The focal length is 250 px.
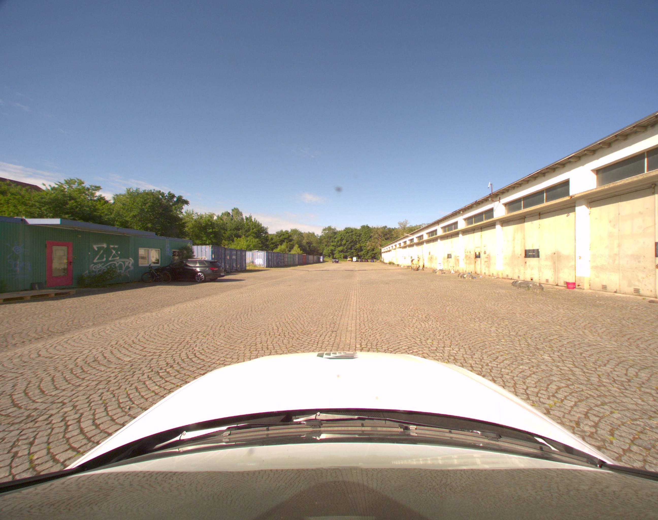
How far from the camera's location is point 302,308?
7.48m

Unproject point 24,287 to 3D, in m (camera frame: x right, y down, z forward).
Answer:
(-12.54, 1.15, 10.00)

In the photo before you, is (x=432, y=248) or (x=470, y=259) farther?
(x=432, y=248)

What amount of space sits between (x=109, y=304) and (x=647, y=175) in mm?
17470

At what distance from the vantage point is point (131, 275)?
14.9 meters

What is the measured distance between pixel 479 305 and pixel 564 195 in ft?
27.9

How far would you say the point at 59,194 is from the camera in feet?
91.8

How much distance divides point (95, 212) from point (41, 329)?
119ft

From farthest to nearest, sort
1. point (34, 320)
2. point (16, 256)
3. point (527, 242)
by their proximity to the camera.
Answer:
point (527, 242) > point (16, 256) > point (34, 320)

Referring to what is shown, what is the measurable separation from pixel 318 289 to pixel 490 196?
1367 cm

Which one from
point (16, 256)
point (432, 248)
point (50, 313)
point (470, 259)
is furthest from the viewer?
point (432, 248)

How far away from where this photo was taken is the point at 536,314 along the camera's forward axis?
6173 mm

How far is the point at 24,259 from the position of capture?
393 inches

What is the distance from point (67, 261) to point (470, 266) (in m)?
25.6

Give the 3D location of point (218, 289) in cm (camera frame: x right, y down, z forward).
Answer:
(-566, 152, 1214)

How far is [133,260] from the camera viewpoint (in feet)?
49.7

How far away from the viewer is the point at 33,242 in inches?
406

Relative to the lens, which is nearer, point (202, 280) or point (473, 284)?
point (473, 284)

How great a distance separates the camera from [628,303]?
716 cm

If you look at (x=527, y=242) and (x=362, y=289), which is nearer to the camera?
(x=362, y=289)

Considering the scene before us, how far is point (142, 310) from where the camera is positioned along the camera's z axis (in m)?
7.42

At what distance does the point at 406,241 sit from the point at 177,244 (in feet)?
129

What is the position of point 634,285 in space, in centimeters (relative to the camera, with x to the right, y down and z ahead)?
(1028, 90, 843)
